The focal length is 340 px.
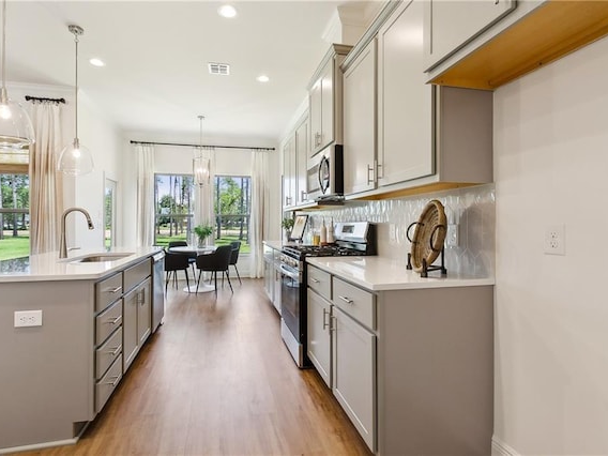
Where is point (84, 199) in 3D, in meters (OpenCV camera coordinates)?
(-3.22, -0.42, 4.83)

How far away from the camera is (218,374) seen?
105 inches

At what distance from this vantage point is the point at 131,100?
497 centimetres

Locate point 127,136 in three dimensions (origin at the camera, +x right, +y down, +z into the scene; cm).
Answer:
(-354, -184, 666)

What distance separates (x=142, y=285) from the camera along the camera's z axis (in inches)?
119

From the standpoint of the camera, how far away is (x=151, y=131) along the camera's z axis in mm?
6677

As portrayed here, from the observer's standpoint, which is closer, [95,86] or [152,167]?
[95,86]

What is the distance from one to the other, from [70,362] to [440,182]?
2.20 metres

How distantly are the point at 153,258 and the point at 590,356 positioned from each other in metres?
3.45

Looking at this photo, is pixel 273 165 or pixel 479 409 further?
pixel 273 165

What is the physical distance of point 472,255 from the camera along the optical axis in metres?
1.86

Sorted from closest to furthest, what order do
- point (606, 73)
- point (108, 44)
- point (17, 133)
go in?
point (606, 73) < point (17, 133) < point (108, 44)

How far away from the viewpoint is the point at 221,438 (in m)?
1.87

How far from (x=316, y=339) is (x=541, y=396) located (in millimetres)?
1380

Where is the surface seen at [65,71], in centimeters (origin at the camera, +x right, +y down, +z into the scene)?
(-293, -192, 405)

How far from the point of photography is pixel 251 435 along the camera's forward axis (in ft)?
6.24

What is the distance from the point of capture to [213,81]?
433 centimetres

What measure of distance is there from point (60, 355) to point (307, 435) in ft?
4.75

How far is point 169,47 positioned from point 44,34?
1.20 metres

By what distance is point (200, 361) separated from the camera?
114 inches

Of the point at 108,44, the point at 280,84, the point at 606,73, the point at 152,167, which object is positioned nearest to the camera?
the point at 606,73

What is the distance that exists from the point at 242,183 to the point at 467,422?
6360mm

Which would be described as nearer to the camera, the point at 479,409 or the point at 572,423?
the point at 572,423
